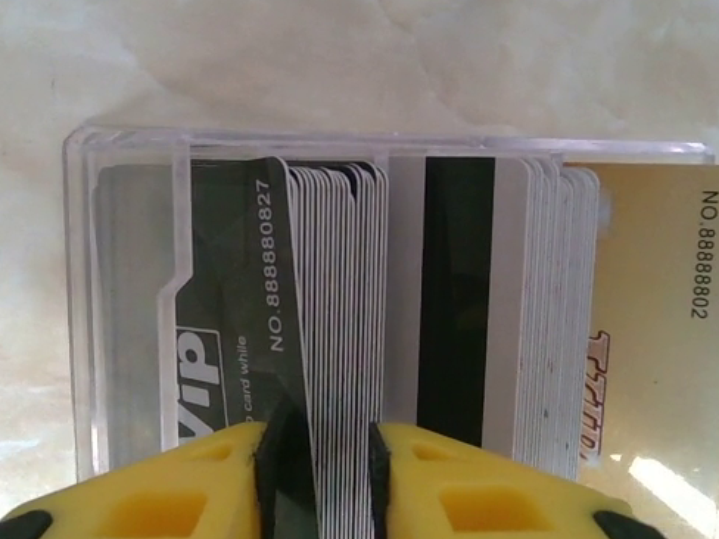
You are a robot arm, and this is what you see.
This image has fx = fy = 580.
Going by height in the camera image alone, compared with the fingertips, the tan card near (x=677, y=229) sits higher.
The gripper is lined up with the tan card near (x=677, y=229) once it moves 7.4 cm right and 2.0 cm up.
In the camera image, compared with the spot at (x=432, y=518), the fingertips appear higher.
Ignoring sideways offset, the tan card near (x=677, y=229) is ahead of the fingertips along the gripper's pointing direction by 4.0 cm.
